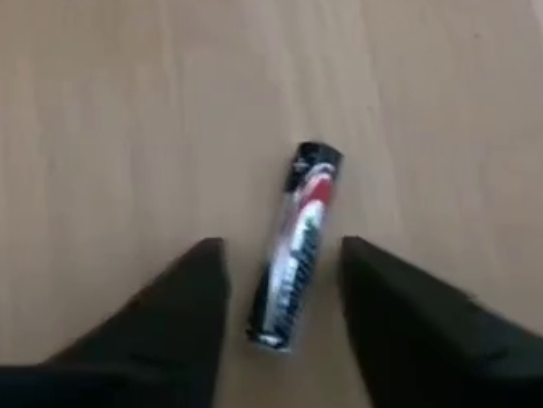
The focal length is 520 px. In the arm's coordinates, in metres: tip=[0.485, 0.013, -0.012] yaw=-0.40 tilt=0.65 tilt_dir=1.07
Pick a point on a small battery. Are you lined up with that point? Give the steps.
Small battery: at (310, 185)
Where the gripper would land if it went straight down: (284, 255)
Offset right in the image ≈ 0.003 m
Offset up in the image ≈ 0.012 m
Image right, in the arm's axes = (cos(yaw), sin(yaw)) = (cos(-0.40), sin(-0.40)) = (0.921, -0.389)
Image up, in the arm's axes = (-sin(yaw), cos(yaw)) = (0.389, 0.921)
Move = offset right * image right + offset up * image up = 0.003 * (0.921, -0.389) + 0.012 * (0.389, 0.921) = (0.007, 0.010) m
New position = tip + move = (0.485, 0.013) + (0.007, 0.010) = (0.492, 0.023) m
Distance to move = sqrt(0.007^2 + 0.010^2) = 0.012 m
Lined up (within 0.02 m)? 0.012 < 0.02, so yes
